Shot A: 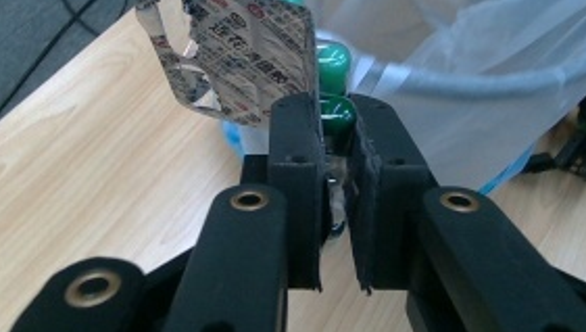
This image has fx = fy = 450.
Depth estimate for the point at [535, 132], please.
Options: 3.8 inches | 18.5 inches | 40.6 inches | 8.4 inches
8.4 inches
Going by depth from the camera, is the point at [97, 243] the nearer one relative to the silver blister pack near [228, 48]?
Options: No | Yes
No
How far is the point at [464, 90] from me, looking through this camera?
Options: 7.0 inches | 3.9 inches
7.0 inches
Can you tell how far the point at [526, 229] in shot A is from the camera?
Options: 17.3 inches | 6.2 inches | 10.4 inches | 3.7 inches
17.3 inches
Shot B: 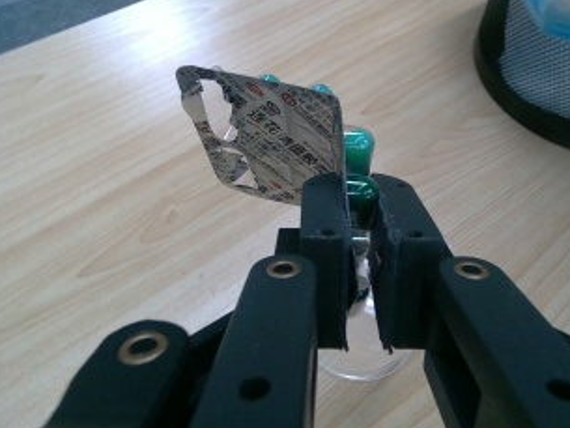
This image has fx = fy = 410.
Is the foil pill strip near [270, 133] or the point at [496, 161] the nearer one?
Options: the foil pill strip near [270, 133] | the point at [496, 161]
the foil pill strip near [270, 133]
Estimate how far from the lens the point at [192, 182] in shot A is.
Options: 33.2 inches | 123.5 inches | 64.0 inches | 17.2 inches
17.2 inches
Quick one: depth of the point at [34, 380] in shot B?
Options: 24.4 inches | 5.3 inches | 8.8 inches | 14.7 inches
8.8 inches
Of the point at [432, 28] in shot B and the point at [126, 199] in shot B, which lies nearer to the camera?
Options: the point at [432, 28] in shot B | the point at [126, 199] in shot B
the point at [126, 199] in shot B
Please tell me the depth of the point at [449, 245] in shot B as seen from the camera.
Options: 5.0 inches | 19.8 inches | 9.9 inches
9.9 inches
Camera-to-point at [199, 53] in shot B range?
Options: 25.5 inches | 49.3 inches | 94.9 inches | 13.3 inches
13.3 inches
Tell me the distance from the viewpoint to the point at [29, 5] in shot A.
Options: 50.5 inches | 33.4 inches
50.5 inches
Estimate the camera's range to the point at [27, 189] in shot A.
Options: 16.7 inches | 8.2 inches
16.7 inches
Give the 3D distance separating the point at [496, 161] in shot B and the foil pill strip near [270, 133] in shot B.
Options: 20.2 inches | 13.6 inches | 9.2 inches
9.2 inches
